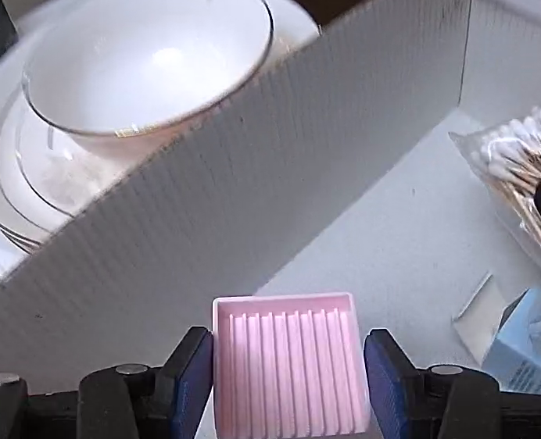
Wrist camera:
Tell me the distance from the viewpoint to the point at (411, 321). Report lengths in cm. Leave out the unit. 25.1
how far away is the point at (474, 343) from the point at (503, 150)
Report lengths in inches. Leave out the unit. 3.4
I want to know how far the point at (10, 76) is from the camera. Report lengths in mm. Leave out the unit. 314
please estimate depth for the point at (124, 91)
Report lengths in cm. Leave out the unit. 27.7
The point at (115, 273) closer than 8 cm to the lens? no
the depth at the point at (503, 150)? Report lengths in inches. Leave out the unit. 7.9
